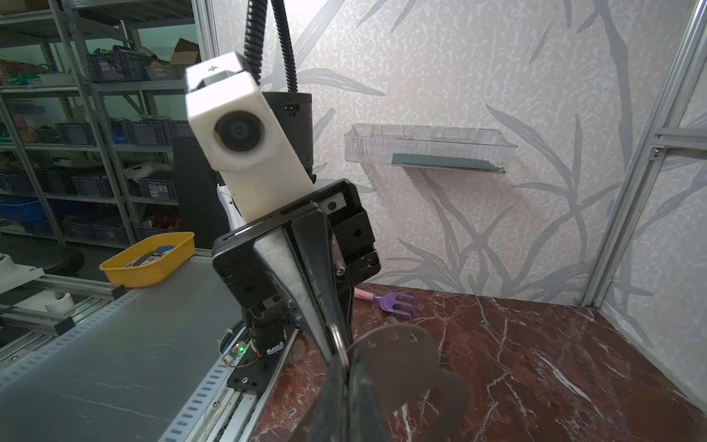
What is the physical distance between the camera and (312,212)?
152mm

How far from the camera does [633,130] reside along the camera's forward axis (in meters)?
0.542

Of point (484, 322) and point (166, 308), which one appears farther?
point (166, 308)

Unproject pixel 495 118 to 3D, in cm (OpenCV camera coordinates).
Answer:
(35.9, -23.1, 58.8)

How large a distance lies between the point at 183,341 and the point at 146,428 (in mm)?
164

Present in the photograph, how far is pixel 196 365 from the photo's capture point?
0.480m

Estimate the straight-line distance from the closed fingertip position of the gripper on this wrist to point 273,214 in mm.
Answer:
101

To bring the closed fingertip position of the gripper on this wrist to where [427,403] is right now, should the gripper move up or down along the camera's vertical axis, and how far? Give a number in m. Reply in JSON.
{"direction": "down", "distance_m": 0.232}

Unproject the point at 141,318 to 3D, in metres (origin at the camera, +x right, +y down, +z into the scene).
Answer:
(-0.482, 0.214, 0.592)

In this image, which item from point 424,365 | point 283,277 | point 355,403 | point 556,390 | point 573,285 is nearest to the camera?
point 355,403

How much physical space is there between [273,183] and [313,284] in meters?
0.068

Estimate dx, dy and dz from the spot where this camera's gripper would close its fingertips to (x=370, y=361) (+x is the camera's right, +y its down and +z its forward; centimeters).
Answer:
(1.1, 0.0, 0.2)

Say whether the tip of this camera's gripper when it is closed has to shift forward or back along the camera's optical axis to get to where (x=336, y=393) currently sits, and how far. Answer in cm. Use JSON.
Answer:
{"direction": "back", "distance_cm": 2.3}

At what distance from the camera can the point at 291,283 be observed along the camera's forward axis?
0.403 feet

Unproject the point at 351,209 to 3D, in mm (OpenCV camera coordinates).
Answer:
(5, -9, 178)

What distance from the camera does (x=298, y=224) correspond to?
14.6 centimetres

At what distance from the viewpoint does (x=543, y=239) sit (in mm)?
656

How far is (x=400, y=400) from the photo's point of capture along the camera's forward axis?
0.340ft

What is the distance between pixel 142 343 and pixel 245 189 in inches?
22.96

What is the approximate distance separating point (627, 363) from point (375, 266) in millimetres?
653

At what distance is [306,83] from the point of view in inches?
25.43

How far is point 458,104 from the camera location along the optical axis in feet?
1.948

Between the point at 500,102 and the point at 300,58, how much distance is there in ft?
1.618

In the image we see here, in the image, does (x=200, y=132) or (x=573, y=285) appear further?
(x=573, y=285)

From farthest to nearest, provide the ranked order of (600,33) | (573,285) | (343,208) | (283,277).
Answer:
(573,285) → (600,33) → (343,208) → (283,277)

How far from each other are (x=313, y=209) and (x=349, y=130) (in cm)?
55.7

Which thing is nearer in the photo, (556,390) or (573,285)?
(556,390)
